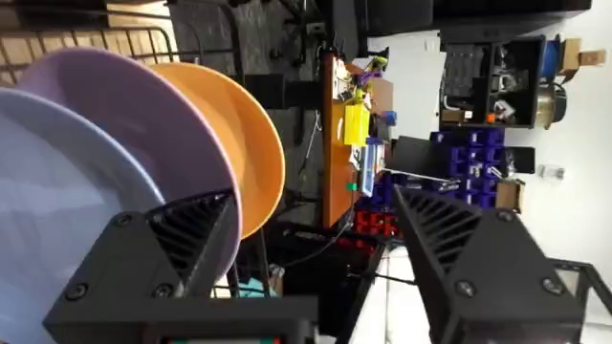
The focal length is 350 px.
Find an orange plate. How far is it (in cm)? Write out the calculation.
Position in the image: (234, 114)
Opposite edges: (195, 65), (273, 211)
Span in the image = sqrt((273 - 195)**2 + (211 - 65)**2) = 166 px
Physical span ~ 14.3 cm
Distance = focal length * physical span / span in the image = 350 * 14.3 / 166 = 30.2 cm
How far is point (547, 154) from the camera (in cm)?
380.4
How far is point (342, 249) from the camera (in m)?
2.411
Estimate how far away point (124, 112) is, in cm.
18.6
